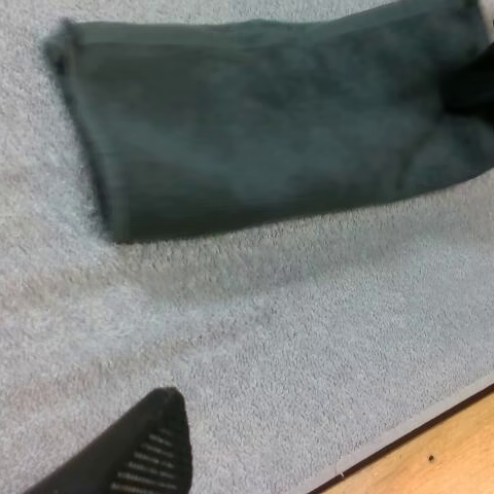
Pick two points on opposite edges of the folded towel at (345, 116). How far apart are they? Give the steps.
Real size ≈ 27.9 cm
Opposite edges: (76, 132), (492, 108)
Size in pixels = sqrt((492 - 76)^2 + (132 - 108)^2) = 417 px
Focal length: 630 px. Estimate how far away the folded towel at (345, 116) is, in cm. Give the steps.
Distance from the camera = focal length * real size / size in pixels = 630 * 27.9 / 417 = 42.2 cm
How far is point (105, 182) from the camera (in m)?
0.33
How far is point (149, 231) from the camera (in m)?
0.34
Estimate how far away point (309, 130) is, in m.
0.41
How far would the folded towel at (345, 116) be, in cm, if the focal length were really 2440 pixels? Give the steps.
Distance from the camera = focal length * real size / size in pixels = 2440 * 27.9 / 417 = 163.3 cm
